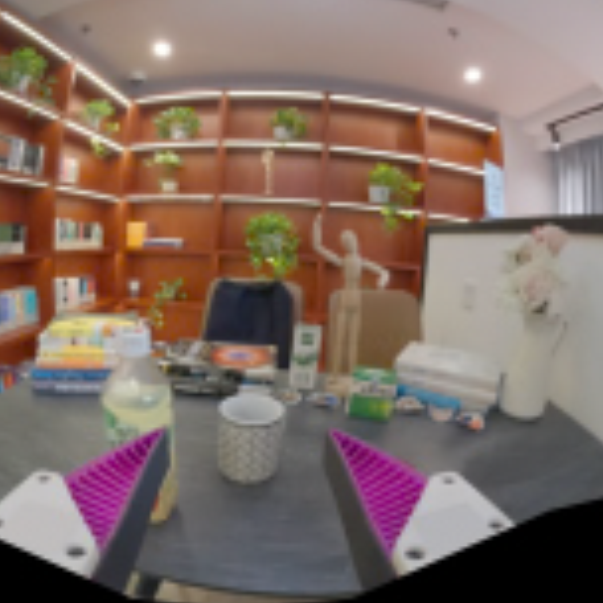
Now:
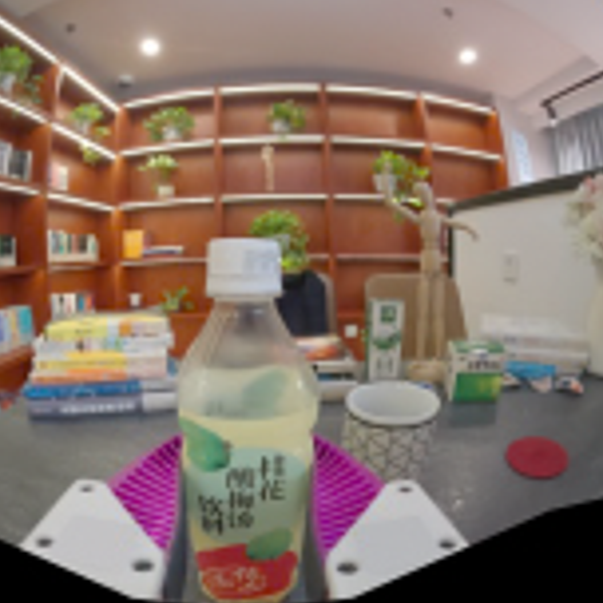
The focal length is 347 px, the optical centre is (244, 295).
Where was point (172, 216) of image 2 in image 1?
[174, 210]
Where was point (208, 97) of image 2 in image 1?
[215, 98]
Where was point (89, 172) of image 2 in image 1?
[98, 164]
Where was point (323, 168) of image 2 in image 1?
[320, 175]
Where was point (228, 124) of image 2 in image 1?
[232, 126]
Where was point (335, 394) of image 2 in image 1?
hidden
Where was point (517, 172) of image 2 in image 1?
[515, 194]
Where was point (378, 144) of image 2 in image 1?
[376, 156]
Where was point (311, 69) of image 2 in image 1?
[316, 78]
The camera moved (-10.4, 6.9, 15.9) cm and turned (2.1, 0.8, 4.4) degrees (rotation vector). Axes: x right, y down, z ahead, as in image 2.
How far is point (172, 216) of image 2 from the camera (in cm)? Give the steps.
Same point in image 1: (174, 210)
Lens distortion: small
With the camera's turn undone = (174, 210) rotated by (-2.1, -0.8, -4.4) degrees = (164, 229)
Parallax in y = 229 − 216 = 13 px
Pixels from centre = 229 − 295 = -66 px
Depth = (focal length × move down − pixels from centre × move ahead) / parallax = (347 × 6.9 − (-66) × 15.9) / 13 = (2394.3 − (-1049.4)) / 13 = 3443.7 / 13 = 264.9 cm
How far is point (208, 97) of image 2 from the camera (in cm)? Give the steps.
Same point in image 1: (215, 98)
Lens distortion: too large to triangulate
Depth by eye ≈ 239.8 cm
